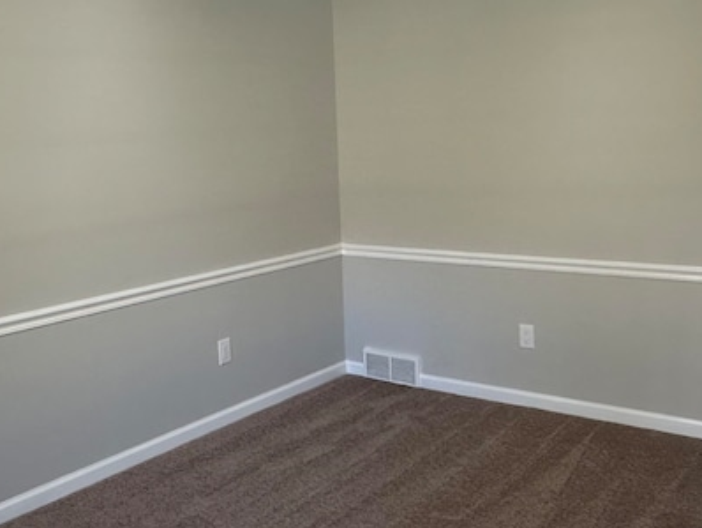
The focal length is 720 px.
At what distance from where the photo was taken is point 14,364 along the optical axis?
9.05 feet

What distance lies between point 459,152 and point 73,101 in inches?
73.0

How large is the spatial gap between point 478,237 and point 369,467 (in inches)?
51.0

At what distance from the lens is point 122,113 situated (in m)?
3.00

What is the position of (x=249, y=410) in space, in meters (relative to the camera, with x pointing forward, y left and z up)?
(3.73, 0.51, -0.74)

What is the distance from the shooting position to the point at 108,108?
2946 millimetres

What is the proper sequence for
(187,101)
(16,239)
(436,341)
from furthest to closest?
(436,341), (187,101), (16,239)

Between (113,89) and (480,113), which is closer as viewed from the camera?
(113,89)

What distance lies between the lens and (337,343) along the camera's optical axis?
13.9 ft

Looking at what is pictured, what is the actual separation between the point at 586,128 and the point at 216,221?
179cm

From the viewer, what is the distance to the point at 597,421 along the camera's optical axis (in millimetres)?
3498

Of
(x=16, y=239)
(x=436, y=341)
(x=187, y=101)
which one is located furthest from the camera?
(x=436, y=341)

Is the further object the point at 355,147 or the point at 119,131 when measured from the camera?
the point at 355,147

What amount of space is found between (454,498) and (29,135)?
2114 millimetres

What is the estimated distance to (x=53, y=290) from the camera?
285 cm

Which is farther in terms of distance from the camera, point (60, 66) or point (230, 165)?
point (230, 165)

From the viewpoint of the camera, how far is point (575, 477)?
2952mm

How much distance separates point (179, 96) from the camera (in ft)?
10.5

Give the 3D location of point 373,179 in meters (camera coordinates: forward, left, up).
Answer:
(4.01, -0.12, 0.48)

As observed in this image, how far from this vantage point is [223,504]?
9.42 ft

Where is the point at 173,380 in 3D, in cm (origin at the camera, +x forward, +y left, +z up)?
(335, 81, -53)

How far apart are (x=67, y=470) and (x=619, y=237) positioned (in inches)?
102

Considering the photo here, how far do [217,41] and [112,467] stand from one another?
76.5 inches
